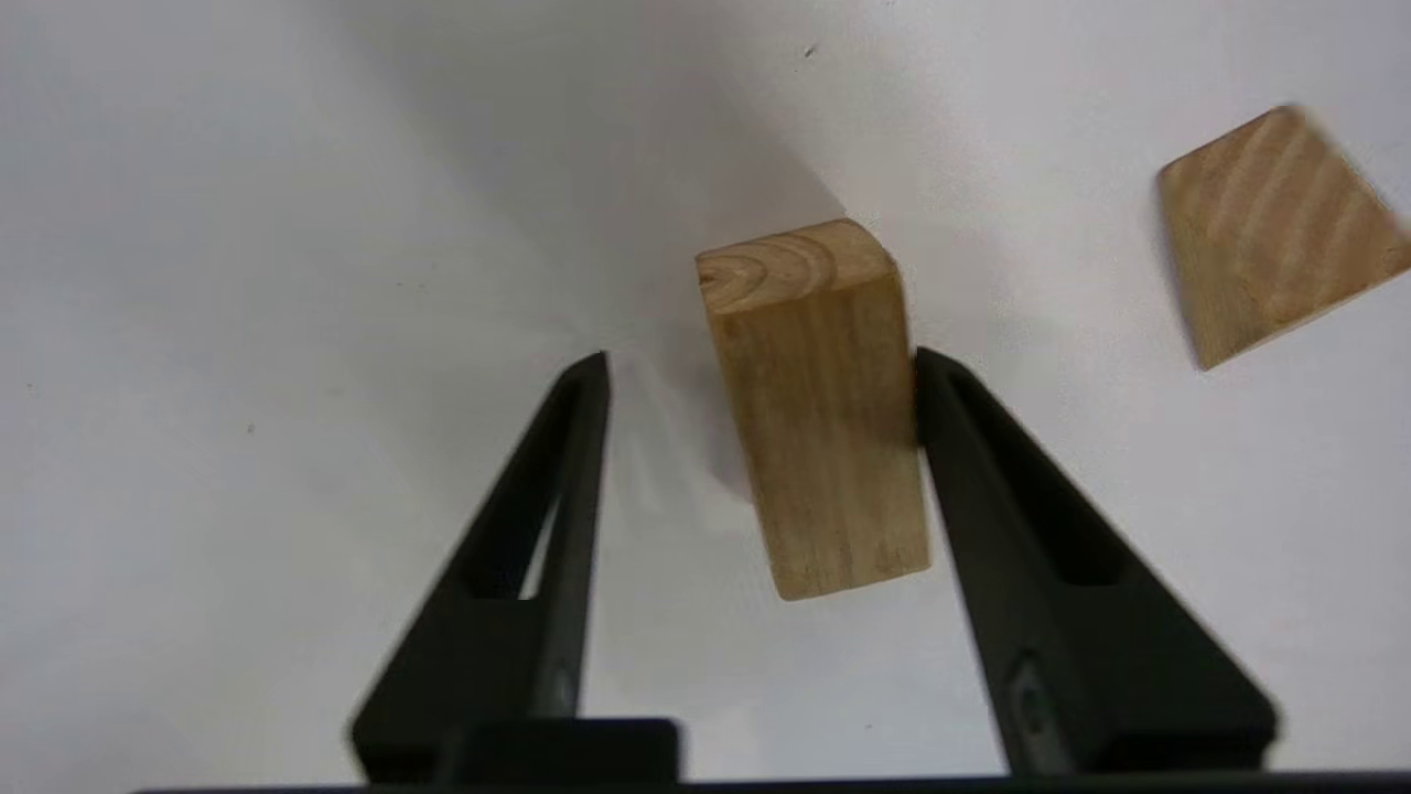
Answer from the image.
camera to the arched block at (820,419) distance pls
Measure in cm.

12.0cm

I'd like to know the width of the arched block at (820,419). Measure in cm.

3.0cm

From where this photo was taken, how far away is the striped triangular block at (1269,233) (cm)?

12.2cm

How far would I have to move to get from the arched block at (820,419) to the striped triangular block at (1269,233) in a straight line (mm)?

85mm

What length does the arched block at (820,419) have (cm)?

6.8cm

